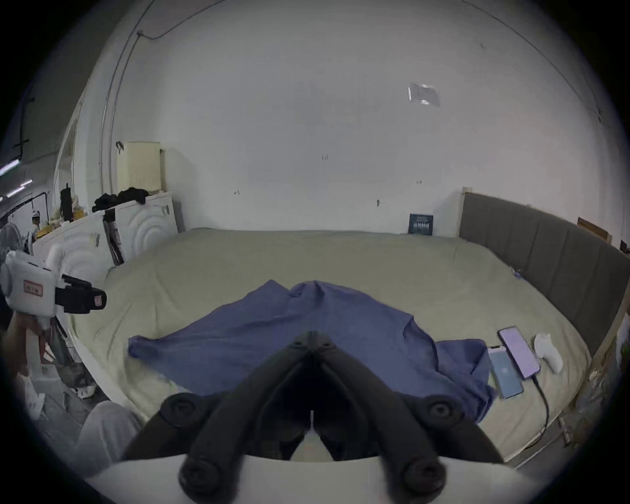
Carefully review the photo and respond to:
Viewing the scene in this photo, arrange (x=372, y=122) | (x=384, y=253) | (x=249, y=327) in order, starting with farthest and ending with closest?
(x=372, y=122), (x=384, y=253), (x=249, y=327)

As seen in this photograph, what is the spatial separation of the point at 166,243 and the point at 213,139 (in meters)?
0.822

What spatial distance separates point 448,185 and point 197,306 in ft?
4.792

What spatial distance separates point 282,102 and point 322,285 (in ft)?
3.888

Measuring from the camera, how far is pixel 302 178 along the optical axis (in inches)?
44.59

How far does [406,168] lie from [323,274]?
90.1cm

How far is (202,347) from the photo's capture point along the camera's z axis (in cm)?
31.0

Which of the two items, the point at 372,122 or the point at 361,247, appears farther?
the point at 372,122

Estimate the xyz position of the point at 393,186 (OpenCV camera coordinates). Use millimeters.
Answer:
(492, -413, 1063)

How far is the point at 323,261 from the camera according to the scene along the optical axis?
2.337 ft

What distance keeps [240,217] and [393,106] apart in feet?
4.300

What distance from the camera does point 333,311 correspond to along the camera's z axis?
0.424 meters

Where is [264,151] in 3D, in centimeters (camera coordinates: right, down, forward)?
(-33.6, -67.0, 109.8)

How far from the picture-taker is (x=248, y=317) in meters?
0.405

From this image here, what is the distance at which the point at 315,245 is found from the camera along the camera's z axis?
34.72 inches

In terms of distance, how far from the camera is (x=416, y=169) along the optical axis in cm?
99.4

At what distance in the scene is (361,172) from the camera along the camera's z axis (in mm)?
1065

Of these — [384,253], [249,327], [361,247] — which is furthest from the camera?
[361,247]

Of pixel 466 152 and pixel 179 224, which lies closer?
pixel 466 152

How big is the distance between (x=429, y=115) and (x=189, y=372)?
1.586 metres

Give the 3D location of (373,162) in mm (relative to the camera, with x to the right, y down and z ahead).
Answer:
(361, -554, 1029)

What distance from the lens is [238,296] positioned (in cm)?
49.6

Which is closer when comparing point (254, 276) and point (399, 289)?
point (399, 289)
